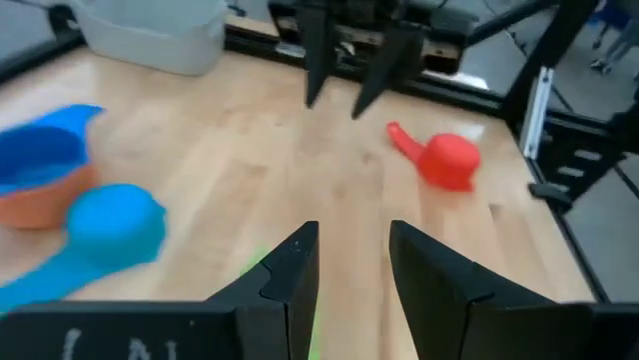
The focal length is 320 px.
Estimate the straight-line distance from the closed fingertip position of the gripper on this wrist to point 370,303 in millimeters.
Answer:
193

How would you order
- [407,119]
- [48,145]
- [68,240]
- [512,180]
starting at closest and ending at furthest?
[68,240]
[48,145]
[512,180]
[407,119]

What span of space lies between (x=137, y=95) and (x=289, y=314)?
0.471 m

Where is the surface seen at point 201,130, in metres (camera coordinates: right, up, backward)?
(-0.153, 0.067, -0.409)

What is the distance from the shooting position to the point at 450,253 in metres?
0.080

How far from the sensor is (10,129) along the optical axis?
0.891 ft

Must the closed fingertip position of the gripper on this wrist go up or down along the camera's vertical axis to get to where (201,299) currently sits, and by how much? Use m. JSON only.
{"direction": "down", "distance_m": 0.073}

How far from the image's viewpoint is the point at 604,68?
3714 millimetres

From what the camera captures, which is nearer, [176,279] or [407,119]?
[176,279]

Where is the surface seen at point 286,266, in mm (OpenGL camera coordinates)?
(-8, -19, -72)

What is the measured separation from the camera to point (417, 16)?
0.850ft

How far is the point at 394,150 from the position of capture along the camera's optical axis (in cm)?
45.7

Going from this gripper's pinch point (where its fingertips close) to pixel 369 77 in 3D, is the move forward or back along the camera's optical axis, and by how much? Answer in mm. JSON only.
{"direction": "forward", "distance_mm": 156}

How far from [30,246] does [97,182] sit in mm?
69

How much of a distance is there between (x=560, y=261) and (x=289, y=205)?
1.018ft

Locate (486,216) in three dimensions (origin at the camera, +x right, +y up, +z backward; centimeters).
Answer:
(20.1, -4.1, -39.2)

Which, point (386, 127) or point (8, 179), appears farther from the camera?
point (386, 127)

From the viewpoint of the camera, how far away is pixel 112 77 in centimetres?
45.6

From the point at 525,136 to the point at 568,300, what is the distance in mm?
296

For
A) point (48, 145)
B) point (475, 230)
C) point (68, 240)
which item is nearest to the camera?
point (68, 240)

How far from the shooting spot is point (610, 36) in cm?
397.8

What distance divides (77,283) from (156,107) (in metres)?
0.256

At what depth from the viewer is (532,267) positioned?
34.5 cm

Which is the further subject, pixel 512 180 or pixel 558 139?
pixel 558 139

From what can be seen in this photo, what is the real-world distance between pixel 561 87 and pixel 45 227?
12.809 feet

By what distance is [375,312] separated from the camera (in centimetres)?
27.4

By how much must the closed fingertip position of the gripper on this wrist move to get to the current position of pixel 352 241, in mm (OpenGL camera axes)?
(21, -39, -216)
